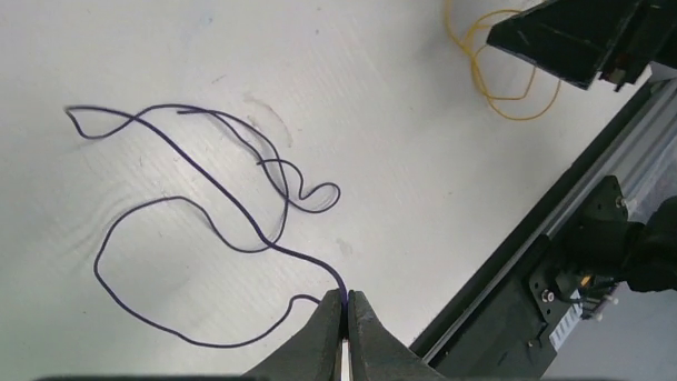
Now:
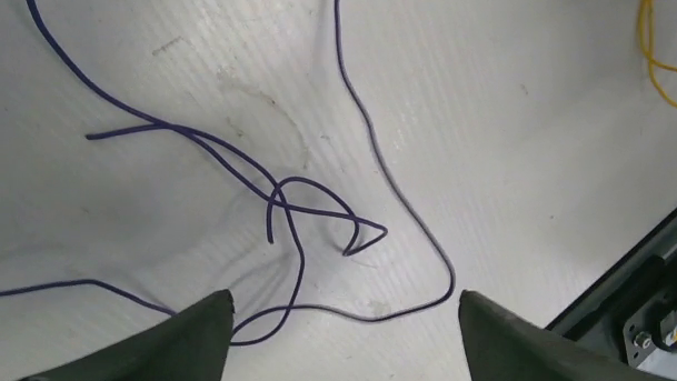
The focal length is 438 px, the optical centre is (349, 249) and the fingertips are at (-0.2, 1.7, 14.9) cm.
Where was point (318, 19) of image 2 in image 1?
[292, 68]
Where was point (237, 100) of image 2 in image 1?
[253, 107]
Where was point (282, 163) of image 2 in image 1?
[277, 143]
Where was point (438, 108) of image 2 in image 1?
[361, 117]
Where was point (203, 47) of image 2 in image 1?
[236, 79]
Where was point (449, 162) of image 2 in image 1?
[373, 150]
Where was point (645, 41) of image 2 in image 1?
[480, 86]
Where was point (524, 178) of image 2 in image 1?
[423, 164]
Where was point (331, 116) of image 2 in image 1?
[302, 118]
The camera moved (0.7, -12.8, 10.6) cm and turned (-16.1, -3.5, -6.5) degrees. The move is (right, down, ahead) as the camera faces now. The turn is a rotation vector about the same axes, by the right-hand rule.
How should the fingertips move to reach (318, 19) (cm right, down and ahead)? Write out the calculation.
Match in image 1: (292, 68)
Lens distortion: small
Without the rotation = (292, 68) rotated by (16.1, 3.5, 6.5) degrees = (344, -103)
Parallax in y = -103 - 19 = -122 px
Pixels from centre = -103 - 249 = -352 px
Depth = (focal length · move down - pixels from centre · move ahead) / parallax = (438 · (-12.8) - (-352) · 10.6) / (-122) = (-5606.4 - (-3731.2)) / (-122) = -1875.2 / (-122) = 15.4 cm
Right of the camera = (x - centre x) · depth / focal length = (318 - 349) · 15.4 / 438 = -1.1 cm
Down from the camera = (y - centre y) · depth / focal length = (19 - 249) · 15.4 / 438 = -8.1 cm
Offset = (right, down, depth) - fingertips = (-1.1, -8.1, 15.4) - (-0.2, 1.7, 14.9) = (-0.9, -9.8, 0.5) cm
Between the fingers? no
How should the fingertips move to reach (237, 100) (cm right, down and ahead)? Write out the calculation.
Match in image 1: (253, 107)
Lens distortion: small
Without the rotation = (253, 107) rotated by (16.1, 3.5, 6.5) degrees = (295, -55)
Parallax in y = -55 - 100 = -155 px
Pixels from centre = -55 - 249 = -304 px
Depth = (focal length · move down - pixels from centre · move ahead) / parallax = (438 · (-12.8) - (-304) · 10.6) / (-155) = (-5606.4 - (-3222.4)) / (-155) = -2384 / (-155) = 15.4 cm
Right of the camera = (x - centre x) · depth / focal length = (237 - 349) · 15.4 / 438 = -3.9 cm
Down from the camera = (y - centre y) · depth / focal length = (100 - 249) · 15.4 / 438 = -5.2 cm
Offset = (right, down, depth) - fingertips = (-3.9, -5.2, 15.4) - (-0.2, 1.7, 14.9) = (-3.7, -6.9, 0.5) cm
Between the fingers? no
